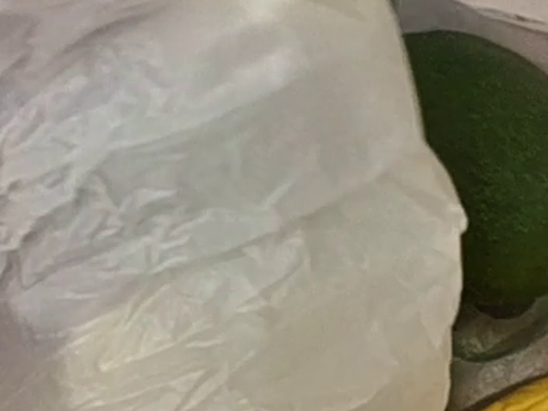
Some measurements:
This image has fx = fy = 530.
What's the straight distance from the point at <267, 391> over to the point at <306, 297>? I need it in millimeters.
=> 16mm
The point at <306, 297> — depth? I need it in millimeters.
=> 81mm
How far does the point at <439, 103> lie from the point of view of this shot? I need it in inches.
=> 4.8in
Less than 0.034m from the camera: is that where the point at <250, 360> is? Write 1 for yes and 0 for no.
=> 0
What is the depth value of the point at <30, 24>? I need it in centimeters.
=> 6.5cm
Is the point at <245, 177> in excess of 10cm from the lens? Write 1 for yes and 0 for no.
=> 0
